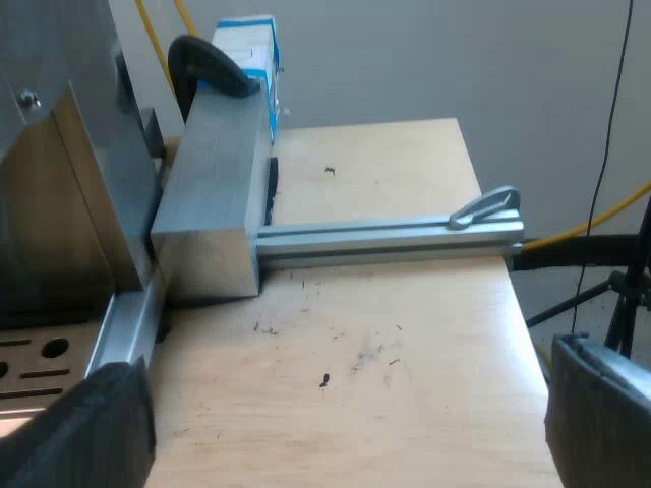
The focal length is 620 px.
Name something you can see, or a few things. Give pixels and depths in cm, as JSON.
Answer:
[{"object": "lever", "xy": [486, 203], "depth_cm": 57.0}, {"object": "metal block", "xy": [209, 193], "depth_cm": 54.7}]

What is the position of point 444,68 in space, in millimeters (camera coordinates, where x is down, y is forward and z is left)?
(-376, 1258, -220)

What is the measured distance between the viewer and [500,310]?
1.706ft

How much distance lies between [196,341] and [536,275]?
4.426ft

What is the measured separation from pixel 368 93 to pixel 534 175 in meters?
0.445

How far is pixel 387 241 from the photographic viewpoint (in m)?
0.562

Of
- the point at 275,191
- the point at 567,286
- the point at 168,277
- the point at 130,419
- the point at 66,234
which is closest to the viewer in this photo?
the point at 130,419

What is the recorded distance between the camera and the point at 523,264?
5.440ft

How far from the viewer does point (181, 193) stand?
0.550 metres

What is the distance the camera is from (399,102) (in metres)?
1.304

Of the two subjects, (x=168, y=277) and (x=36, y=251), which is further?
(x=168, y=277)

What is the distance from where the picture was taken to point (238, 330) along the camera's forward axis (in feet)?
1.716

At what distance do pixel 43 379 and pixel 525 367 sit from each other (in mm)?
344

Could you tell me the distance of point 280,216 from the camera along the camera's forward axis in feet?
2.130

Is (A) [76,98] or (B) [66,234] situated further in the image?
(B) [66,234]

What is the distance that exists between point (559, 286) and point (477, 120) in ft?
1.861

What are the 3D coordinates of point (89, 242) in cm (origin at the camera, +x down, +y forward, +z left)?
(-0.9, 46.0, 18.1)

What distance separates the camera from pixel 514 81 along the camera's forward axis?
1283 mm
